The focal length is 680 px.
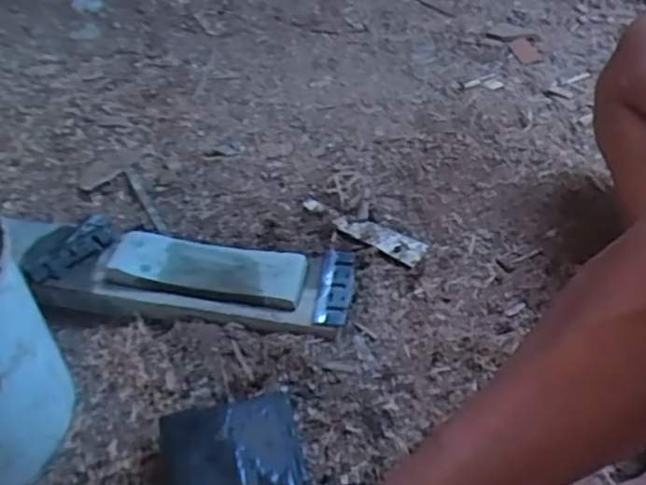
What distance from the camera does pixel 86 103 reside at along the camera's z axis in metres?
0.935

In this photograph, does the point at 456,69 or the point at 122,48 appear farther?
the point at 122,48

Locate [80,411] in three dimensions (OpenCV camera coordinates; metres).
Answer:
(-0.202, 0.141, 0.570)

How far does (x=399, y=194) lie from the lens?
726 millimetres

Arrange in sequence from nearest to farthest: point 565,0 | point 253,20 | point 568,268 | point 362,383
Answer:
1. point 362,383
2. point 568,268
3. point 565,0
4. point 253,20

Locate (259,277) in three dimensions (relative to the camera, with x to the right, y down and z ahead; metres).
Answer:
(-0.056, 0.031, 0.604)

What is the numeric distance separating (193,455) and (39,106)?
2.097ft

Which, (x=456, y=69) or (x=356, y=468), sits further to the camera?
(x=456, y=69)

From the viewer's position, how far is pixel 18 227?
67.6 cm

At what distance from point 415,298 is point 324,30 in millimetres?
525

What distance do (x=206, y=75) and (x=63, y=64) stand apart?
249mm

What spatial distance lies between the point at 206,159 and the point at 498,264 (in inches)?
14.11

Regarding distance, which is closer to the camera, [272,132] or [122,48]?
[272,132]

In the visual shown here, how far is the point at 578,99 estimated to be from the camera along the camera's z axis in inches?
31.61

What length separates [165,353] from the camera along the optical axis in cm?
59.7

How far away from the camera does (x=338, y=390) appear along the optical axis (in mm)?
559

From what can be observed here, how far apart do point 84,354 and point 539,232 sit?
44.1cm

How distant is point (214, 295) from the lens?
1.996 ft

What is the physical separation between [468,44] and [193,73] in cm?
37.9

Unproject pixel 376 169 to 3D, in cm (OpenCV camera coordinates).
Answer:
(6.0, -8.1, 75.8)

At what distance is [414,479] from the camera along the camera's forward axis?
1.105 ft

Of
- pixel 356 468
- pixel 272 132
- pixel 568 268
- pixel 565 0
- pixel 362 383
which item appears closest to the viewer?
pixel 356 468

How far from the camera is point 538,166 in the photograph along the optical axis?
0.732 m
